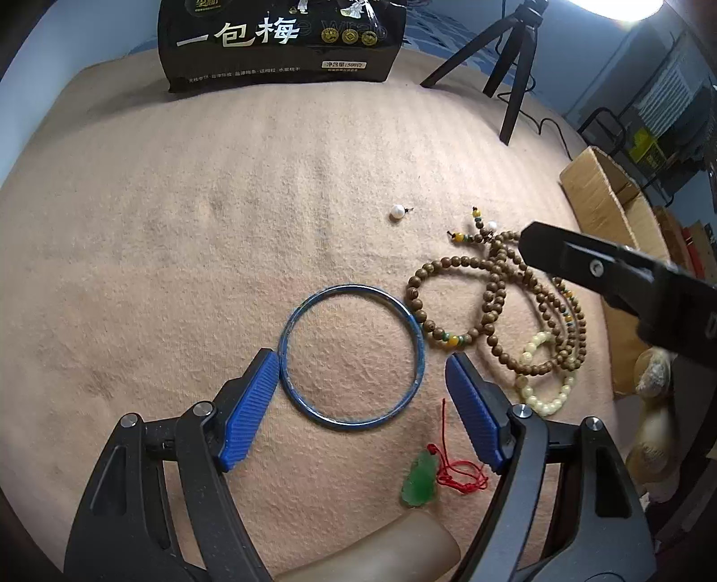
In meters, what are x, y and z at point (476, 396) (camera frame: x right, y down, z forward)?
(0.039, 0.038, 0.081)

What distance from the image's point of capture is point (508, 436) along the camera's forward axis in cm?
6.3

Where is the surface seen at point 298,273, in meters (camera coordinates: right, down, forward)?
(-0.031, -0.004, 0.139)

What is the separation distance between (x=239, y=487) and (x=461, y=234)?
7.53 inches

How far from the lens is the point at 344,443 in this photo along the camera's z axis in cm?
11.1

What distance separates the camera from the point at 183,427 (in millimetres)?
60

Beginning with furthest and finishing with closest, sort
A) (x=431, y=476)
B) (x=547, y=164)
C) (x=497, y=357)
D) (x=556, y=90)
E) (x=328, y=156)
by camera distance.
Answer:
(x=556, y=90) → (x=547, y=164) → (x=328, y=156) → (x=497, y=357) → (x=431, y=476)

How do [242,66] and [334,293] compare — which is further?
[242,66]

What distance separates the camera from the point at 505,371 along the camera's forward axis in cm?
14.1

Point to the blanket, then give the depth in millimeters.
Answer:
[179,223], 134 millimeters

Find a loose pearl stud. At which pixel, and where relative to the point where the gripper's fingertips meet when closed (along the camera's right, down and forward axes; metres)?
(397,211), offset (0.024, -0.078, 0.033)

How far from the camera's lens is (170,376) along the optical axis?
104mm

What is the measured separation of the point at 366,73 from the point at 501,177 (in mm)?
175

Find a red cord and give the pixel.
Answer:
(467, 489)

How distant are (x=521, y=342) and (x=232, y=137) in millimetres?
246

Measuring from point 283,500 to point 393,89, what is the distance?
0.351 meters

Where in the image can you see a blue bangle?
[313,300]

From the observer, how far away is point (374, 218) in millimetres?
163

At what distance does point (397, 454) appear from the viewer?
0.370 ft

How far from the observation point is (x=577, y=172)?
216 millimetres

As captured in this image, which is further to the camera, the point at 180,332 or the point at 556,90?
the point at 556,90
